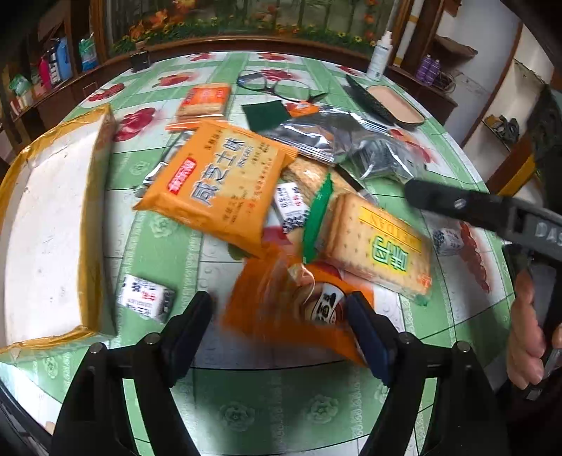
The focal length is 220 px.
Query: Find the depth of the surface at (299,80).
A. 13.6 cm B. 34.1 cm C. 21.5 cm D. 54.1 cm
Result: B. 34.1 cm
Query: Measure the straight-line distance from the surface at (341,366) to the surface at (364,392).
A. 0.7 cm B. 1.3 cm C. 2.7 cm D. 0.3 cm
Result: C. 2.7 cm
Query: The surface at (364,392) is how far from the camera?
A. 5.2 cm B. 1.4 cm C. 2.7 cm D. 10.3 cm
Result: D. 10.3 cm
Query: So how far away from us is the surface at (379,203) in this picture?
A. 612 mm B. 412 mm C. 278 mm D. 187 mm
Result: D. 187 mm
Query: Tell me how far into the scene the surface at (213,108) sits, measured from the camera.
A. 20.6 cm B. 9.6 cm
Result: A. 20.6 cm
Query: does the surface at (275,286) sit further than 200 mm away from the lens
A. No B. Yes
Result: A. No
